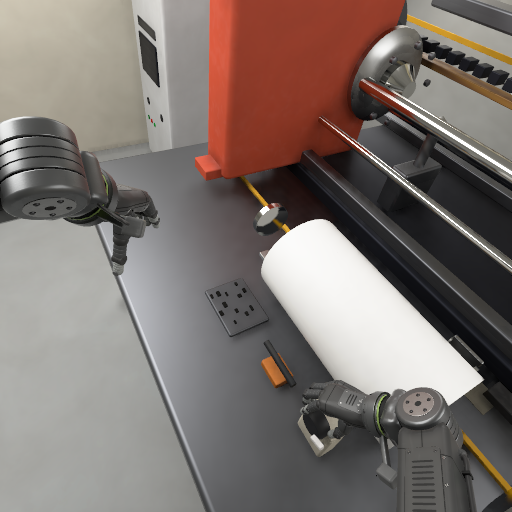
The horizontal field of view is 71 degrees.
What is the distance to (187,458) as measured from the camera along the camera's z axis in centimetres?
72.4

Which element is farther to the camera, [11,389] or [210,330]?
[11,389]

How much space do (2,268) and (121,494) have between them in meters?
1.337

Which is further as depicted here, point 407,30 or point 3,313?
point 3,313

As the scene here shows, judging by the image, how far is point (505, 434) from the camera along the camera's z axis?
82.0cm

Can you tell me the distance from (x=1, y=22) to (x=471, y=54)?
2685 mm

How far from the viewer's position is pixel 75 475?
52.30 inches

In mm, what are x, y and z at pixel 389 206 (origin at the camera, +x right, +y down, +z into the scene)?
(461, -171, 1230)

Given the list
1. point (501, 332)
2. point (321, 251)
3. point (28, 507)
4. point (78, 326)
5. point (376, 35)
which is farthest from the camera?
point (78, 326)

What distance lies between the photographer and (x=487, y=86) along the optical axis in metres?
1.213

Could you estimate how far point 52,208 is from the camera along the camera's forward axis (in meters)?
0.306

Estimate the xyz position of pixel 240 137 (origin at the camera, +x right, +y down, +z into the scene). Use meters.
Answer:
(-0.051, -0.389, 1.170)

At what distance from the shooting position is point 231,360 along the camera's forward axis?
34.27 inches

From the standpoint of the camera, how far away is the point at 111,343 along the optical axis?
1697mm

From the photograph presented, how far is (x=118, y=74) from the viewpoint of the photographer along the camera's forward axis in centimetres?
245.6

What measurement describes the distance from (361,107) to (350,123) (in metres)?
0.101

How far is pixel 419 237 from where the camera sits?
45.96 inches

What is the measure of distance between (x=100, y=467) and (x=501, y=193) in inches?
71.80

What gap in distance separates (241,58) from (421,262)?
0.767 m

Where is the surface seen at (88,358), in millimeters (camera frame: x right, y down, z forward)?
(-768, 470, 1636)

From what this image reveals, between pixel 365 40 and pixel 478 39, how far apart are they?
1.387m

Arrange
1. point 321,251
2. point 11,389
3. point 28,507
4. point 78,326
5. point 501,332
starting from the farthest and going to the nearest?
point 78,326 → point 11,389 → point 28,507 → point 501,332 → point 321,251

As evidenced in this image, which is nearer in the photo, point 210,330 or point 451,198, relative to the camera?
point 210,330
